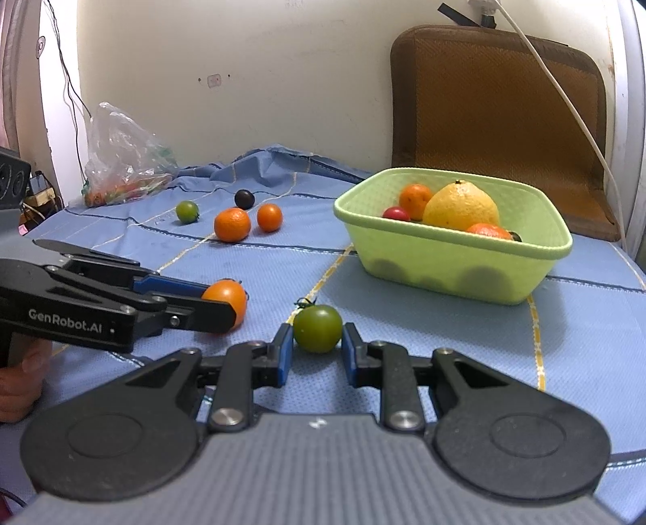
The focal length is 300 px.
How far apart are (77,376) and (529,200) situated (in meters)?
0.425

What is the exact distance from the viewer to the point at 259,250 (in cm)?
28.5

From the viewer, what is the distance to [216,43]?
1.533 feet

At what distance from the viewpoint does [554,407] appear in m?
0.047

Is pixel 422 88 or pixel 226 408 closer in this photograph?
pixel 226 408

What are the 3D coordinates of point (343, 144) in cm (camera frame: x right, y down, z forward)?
(4.8, -20.2, 50.3)

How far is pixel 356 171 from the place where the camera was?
496 millimetres

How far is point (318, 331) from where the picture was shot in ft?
0.464

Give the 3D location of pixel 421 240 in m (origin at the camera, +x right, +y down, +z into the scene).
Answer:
(0.064, -0.012, 0.176)

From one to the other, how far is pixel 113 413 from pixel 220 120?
62.1cm

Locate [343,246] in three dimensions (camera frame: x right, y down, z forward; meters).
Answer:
(0.025, -0.012, 0.279)

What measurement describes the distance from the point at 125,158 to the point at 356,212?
1.818ft

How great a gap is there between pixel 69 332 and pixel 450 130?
0.496 meters

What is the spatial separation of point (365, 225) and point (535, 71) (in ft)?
1.346

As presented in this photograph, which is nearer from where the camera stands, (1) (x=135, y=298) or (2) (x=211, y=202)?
(1) (x=135, y=298)

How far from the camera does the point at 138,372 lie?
0.235 ft

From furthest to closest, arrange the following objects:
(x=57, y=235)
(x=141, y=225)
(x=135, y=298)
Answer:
1. (x=57, y=235)
2. (x=141, y=225)
3. (x=135, y=298)

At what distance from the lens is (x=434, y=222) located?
21.8 centimetres

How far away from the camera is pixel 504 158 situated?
388 millimetres

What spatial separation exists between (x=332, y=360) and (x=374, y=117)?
432 millimetres

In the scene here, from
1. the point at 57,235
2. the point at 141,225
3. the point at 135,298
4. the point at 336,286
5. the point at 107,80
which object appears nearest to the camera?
the point at 135,298

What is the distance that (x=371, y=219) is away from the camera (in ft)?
0.608

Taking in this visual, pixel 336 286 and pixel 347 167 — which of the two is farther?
pixel 347 167
